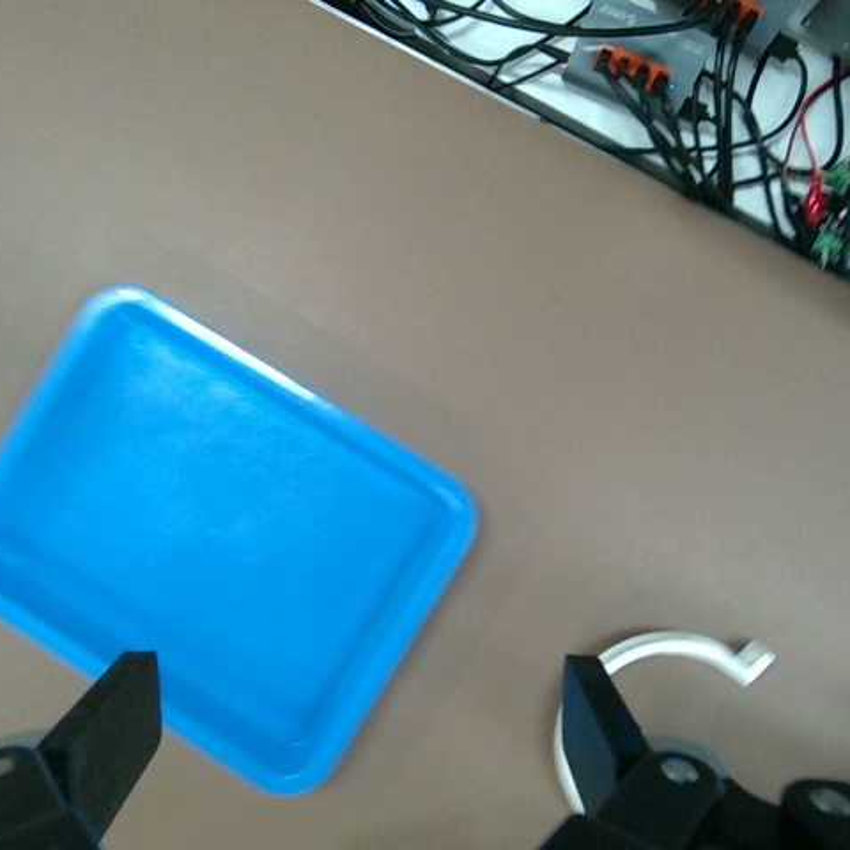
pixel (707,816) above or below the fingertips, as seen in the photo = below
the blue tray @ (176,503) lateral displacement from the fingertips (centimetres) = 16.6 to the left
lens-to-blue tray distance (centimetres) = 52.9
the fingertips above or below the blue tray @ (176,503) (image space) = below
